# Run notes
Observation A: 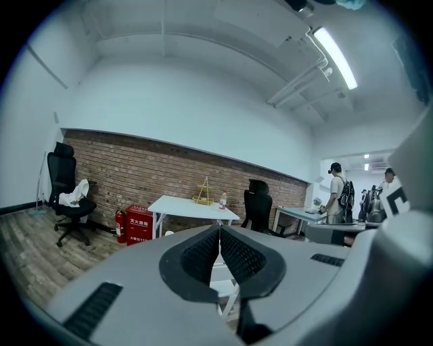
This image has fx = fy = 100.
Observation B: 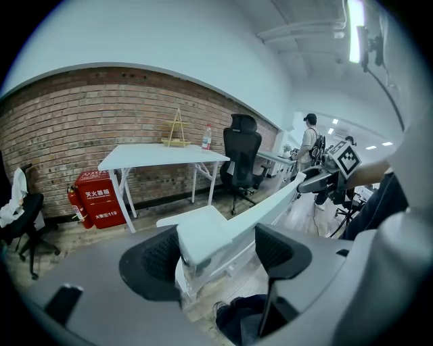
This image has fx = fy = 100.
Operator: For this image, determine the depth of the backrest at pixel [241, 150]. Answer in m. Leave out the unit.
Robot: 1.06
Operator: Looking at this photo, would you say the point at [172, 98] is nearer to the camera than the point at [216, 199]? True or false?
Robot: true
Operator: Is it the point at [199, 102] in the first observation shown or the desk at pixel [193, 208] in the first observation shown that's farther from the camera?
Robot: point at [199, 102] in the first observation shown
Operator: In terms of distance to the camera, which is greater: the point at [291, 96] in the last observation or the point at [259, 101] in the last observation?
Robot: point at [291, 96] in the last observation
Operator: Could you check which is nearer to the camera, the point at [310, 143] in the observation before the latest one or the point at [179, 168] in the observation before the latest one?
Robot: point at [179, 168] in the observation before the latest one
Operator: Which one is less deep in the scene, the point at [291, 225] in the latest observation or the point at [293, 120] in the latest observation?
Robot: point at [291, 225] in the latest observation
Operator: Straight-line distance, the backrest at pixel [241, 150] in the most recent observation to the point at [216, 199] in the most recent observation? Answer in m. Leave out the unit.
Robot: 0.83
